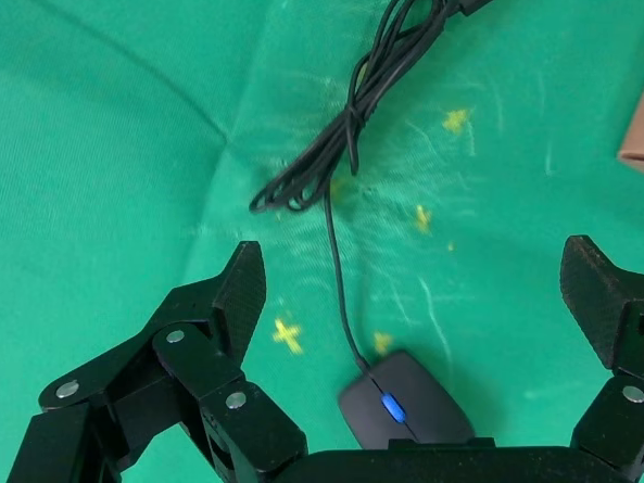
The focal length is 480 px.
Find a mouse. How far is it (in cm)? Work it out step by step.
Location: (396, 404)
Opposite edges: (359, 443), (443, 387)
Apparent span = √((443 − 359)² + (443 − 387)²) = 101 px
Real span ≈ 6.2 cm
Distance from the camera = focal length × real span ÷ apparent span = 480 × 6.2 ÷ 101 = 29.5 cm
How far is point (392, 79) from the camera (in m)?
0.239
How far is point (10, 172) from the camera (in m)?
0.205
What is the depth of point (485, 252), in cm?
29.8
